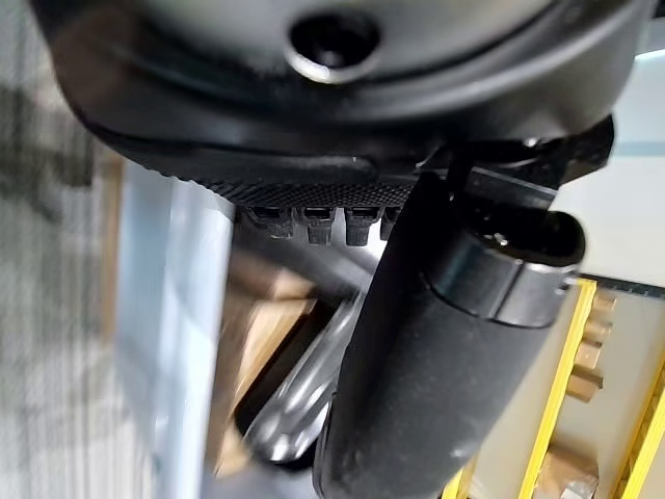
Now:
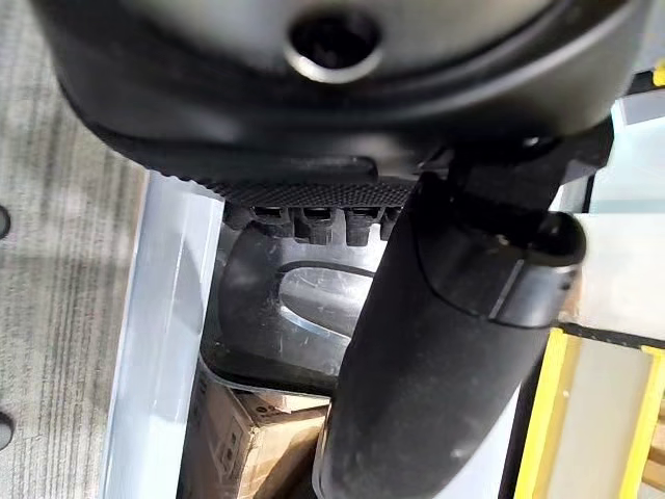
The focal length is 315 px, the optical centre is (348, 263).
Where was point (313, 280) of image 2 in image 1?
hidden
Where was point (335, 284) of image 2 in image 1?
hidden
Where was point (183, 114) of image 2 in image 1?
on the gripper
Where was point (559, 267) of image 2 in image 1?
on the gripper
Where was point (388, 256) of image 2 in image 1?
on the gripper
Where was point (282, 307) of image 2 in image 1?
hidden
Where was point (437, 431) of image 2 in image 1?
on the gripper
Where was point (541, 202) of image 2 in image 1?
on the gripper
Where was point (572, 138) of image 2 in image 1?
on the gripper
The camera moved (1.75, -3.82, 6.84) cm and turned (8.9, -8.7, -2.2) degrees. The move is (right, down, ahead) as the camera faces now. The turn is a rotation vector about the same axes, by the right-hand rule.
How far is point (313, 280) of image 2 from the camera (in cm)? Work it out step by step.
Match in image 1: hidden, so can't triangulate
Depth by eye ~ 27.0 cm
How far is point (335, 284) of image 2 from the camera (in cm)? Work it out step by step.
Match in image 1: hidden, so can't triangulate
Depth by eye ~ 27.7 cm
